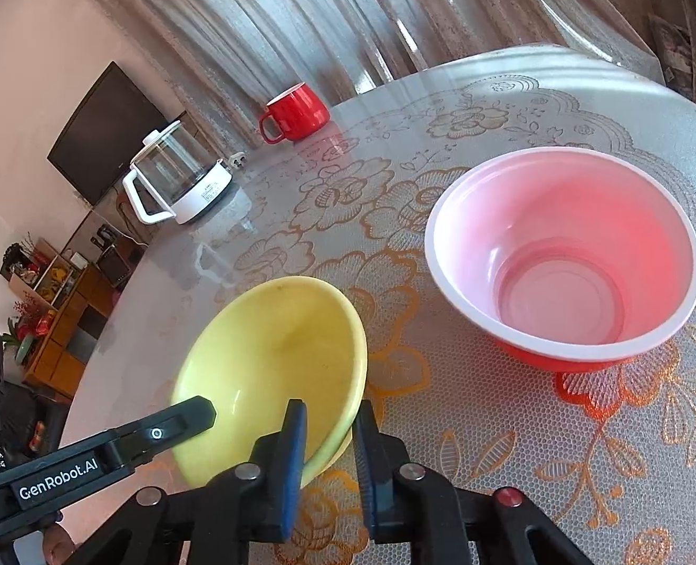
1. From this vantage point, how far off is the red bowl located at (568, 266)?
Approximately 143 mm.
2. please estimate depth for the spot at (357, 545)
Approximately 103 mm.
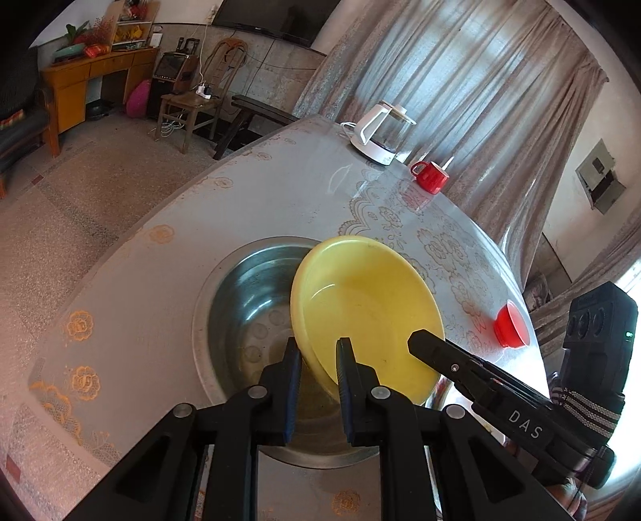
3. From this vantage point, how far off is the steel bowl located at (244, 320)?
Approximately 188 mm.
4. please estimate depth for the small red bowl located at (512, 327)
Approximately 361 mm.
